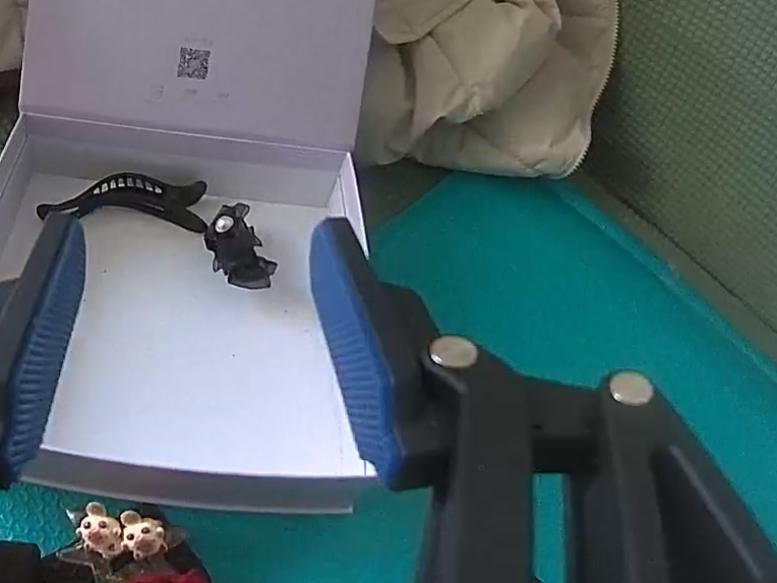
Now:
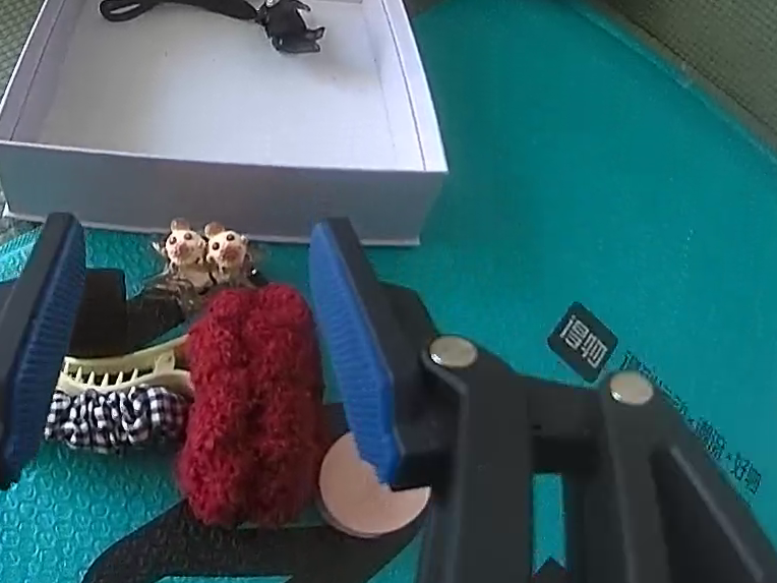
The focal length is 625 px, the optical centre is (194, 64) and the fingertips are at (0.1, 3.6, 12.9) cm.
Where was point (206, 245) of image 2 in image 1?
[121, 534]
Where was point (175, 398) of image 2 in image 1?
out of view
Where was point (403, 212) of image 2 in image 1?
[335, 493]
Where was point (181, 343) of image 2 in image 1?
out of view
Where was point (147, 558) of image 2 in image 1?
out of view
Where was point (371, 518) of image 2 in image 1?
out of view
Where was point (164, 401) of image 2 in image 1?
out of view
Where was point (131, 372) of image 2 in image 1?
out of view
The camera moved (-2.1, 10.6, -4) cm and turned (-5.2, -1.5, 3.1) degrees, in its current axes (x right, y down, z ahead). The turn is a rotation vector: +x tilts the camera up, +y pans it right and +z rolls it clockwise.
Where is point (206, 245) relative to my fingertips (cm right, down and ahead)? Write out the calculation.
Same point in image 1: (121, 534)
Lens distortion: too large to triangulate
Estimated depth ~ 27.8 cm
Right of the camera ~ 0.6 cm
Down from the camera ~ 8.3 cm
From the fingertips = (right, down, depth) - fingertips = (0.6, 8.3, 27.8) - (0.1, 3.6, 12.9) = (0.5, 4.7, 14.9) cm
Would the fingertips close on that exact spot? no
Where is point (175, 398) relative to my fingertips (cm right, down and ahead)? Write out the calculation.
Same point in image 1: out of view, so can't triangulate
Estimated depth ~ 23.1 cm
Right of the camera ~ -0.8 cm
Down from the camera ~ 13.7 cm
From the fingertips = (right, down, depth) - fingertips = (-0.8, 13.7, 23.1) - (0.1, 3.6, 12.9) = (-0.9, 10.1, 10.2) cm
Would the fingertips close on that exact spot? no
